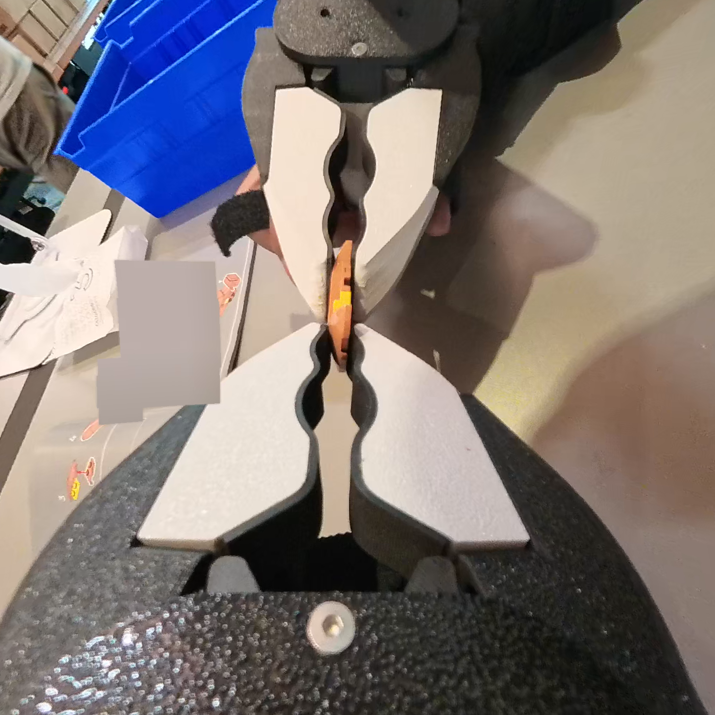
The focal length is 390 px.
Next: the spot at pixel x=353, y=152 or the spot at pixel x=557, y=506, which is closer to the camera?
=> the spot at pixel x=557, y=506
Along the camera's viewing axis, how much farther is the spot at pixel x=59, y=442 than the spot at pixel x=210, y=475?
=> 6.9 inches
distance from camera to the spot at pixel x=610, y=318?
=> 7.2 inches
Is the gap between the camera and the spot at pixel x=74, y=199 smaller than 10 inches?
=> no
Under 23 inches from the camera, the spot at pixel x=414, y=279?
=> yes
